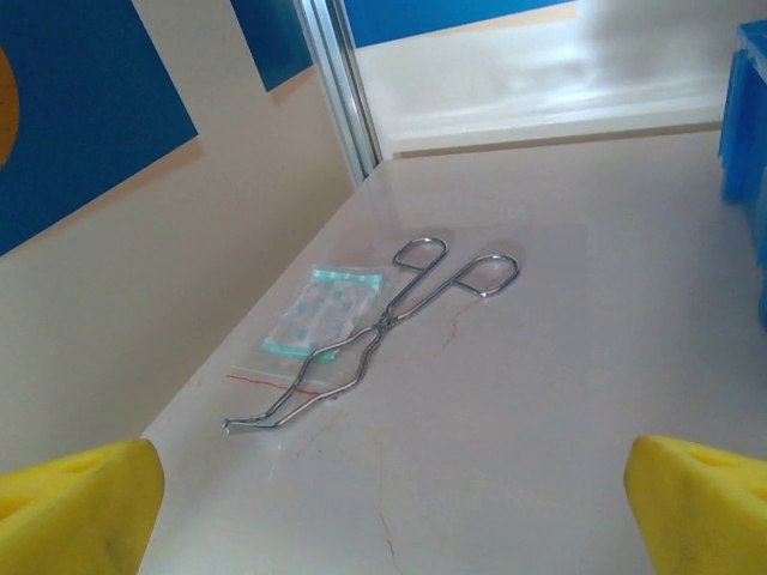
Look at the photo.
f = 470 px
[INFO] approach-axis distance from the jaw tips to the packet at (319, 314): 24.3 centimeters
[INFO] lateral correction for the packet at (319, 314): left
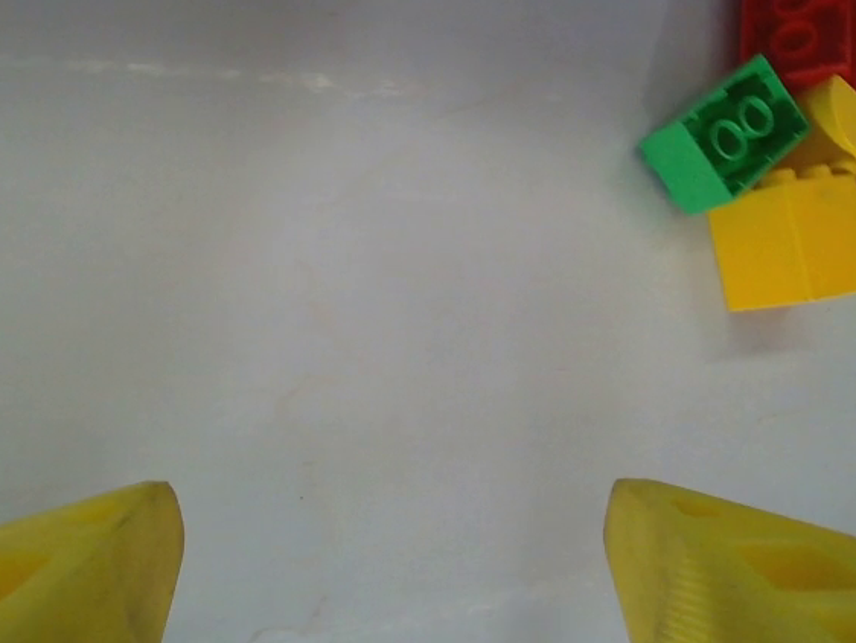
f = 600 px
[INFO] approach-axis distance from the jaw tips to the green brick at (725, 130): 13.3 centimeters
[INFO] lateral correction for the green brick at (725, 130): right
